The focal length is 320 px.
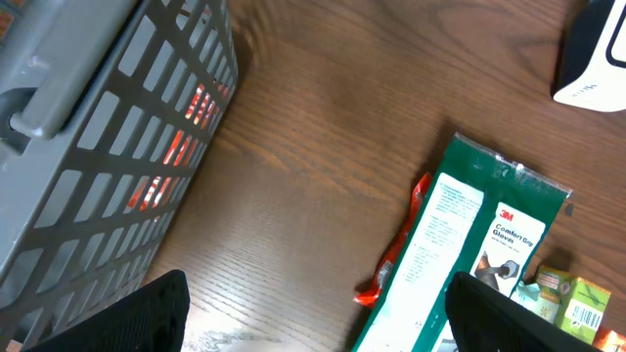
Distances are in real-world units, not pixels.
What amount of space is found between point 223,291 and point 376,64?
32.1cm

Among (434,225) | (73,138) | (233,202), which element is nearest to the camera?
(73,138)

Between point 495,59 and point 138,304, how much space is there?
0.45m

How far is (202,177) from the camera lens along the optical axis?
36.5cm

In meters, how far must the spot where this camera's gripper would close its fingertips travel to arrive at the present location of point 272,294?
0.29

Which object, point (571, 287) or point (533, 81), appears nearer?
point (571, 287)

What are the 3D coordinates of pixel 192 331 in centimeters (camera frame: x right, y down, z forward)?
(-13.9, 17.6, 35.5)

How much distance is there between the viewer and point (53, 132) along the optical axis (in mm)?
110

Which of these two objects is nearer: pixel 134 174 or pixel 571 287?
pixel 134 174

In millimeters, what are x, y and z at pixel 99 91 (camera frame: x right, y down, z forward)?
(-81, -32, 118)

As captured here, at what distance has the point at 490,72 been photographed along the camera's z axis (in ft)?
1.28

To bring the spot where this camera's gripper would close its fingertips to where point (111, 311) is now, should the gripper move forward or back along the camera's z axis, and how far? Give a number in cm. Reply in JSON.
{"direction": "back", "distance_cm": 2.8}

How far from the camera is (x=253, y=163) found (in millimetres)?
369

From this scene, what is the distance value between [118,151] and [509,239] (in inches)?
13.99

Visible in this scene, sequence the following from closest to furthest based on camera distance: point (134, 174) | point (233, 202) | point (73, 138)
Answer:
1. point (73, 138)
2. point (134, 174)
3. point (233, 202)

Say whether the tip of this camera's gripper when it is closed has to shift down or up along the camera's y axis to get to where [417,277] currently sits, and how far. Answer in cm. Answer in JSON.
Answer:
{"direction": "down", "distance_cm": 6.9}

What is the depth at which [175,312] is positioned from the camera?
0.290 feet

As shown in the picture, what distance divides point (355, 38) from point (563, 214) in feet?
1.09

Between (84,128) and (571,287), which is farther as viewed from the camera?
(571,287)

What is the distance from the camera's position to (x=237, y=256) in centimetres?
36.2

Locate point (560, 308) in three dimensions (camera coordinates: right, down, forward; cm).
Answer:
(25.7, 13.9, 32.9)

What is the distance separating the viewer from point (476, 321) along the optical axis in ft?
0.26

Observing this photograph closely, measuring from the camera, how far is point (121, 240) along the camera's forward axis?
0.21 metres

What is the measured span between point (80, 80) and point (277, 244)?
0.925 feet

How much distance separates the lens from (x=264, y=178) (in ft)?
1.21

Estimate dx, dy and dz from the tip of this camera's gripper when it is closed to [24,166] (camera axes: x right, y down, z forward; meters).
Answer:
(-0.102, -0.037, 0.016)

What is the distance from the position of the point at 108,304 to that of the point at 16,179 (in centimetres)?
18.0
